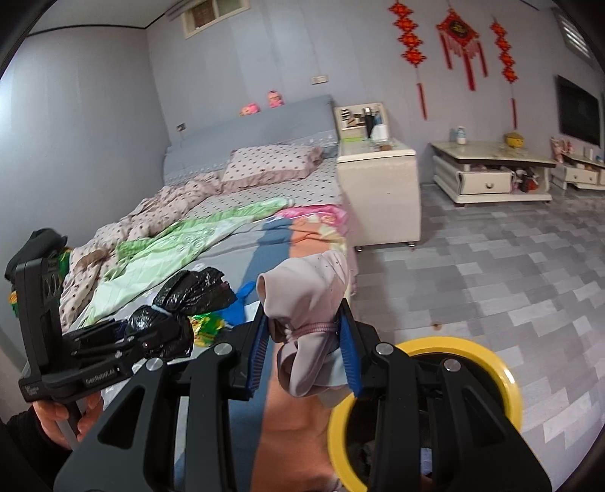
In this picture, how far from the camera is the bunched pale pink cloth @ (310, 303)? Tell me briefly.
0.3 feet, roughly.
In this picture, how far from the camera is the surface at (389, 109)? Tell me briefly.
6.2 feet, roughly.
In this picture, how far from the camera is the surface at (324, 146)? Tell me briefly.
6.1 feet, roughly.
In this picture, how far from the camera is the surface at (152, 317)? Tell me briefly.
0.6 feet, roughly.
In this picture, how far from the camera is the surface at (163, 280)? Tell me briefly.
2.4 feet, roughly.
